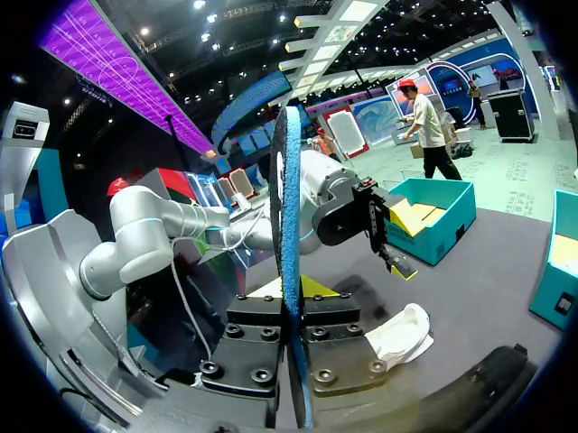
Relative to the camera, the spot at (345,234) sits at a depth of 29cm.
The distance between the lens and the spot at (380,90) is 724cm.
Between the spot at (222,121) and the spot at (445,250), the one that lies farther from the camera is the spot at (222,121).
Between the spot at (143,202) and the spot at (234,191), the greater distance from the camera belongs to the spot at (234,191).
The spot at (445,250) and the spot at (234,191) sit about 797cm from each other.
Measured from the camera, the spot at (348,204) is 27cm away.
